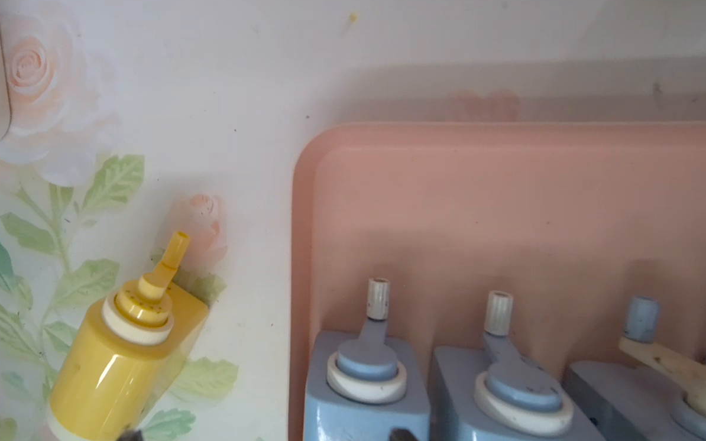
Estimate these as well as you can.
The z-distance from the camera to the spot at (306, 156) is 8.3 inches.
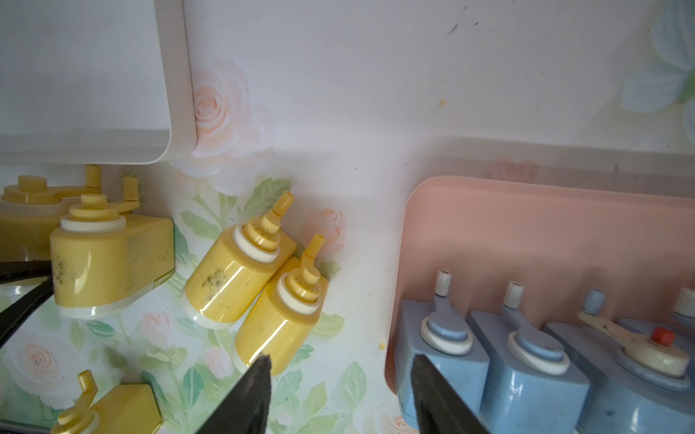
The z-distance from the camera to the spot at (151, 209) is 9.8 inches.
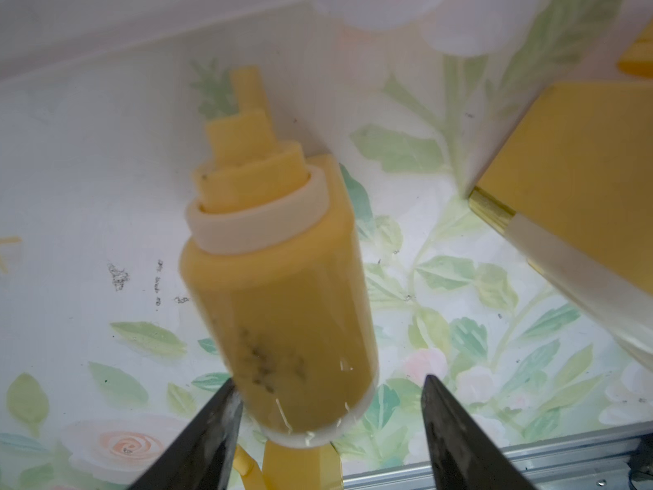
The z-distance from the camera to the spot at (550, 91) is 4.4 inches.
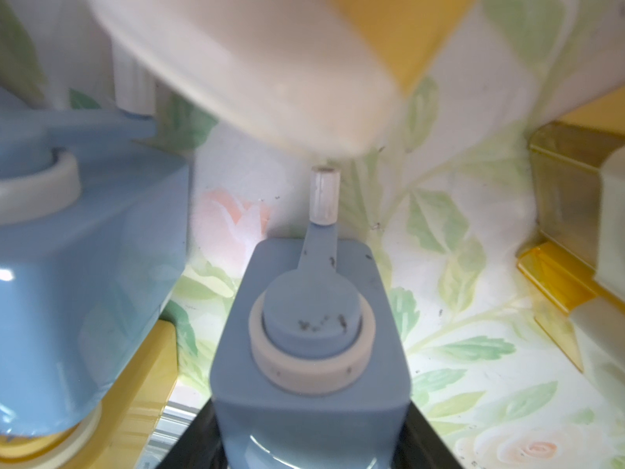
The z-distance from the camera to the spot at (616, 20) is 3.4 inches.
